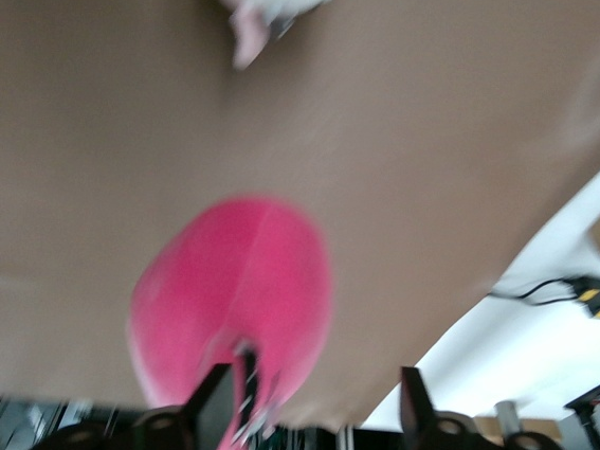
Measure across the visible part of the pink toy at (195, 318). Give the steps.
Physical size ~ 11.4 cm
Edge pixels: (137, 282), (300, 384)
Apparent size = sqrt((300 - 137)**2 + (384 - 282)**2) = 192 px
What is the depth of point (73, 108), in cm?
48.7
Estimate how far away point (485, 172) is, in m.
0.582
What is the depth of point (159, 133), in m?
0.517
